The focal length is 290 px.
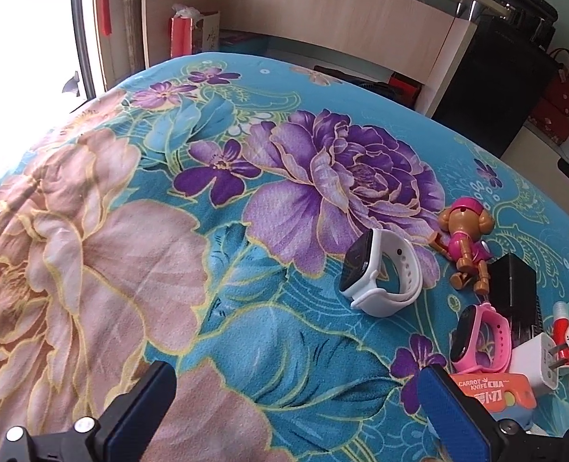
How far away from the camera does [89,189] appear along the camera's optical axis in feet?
0.615

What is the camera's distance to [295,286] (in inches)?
6.60

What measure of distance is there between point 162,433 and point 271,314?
87 millimetres

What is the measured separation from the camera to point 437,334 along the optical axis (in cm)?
16.1

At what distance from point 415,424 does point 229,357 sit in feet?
0.365

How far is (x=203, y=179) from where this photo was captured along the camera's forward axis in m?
0.212

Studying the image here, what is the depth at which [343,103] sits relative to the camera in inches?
13.02

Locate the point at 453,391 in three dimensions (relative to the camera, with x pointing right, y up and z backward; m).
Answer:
(0.058, -0.053, -0.075)

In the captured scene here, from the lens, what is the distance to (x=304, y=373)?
0.443 feet

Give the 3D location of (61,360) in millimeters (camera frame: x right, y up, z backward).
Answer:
(-131, -67, -118)

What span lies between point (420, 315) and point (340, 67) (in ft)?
5.194

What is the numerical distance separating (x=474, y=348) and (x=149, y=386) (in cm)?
17.7

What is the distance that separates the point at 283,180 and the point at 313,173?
0.028 metres

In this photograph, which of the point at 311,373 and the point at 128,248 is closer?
the point at 311,373

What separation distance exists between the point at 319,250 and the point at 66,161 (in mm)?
230

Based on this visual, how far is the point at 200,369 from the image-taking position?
12.8cm

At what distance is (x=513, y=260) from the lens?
0.182m

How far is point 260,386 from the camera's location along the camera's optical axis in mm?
129

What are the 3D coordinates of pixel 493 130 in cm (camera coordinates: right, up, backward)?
(88.5, 48.0, -96.7)

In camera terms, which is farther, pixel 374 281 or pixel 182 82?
pixel 182 82

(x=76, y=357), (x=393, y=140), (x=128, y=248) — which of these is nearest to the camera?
(x=76, y=357)

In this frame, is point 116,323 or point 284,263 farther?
point 284,263

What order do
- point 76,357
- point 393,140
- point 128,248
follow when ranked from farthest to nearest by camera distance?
point 393,140, point 128,248, point 76,357
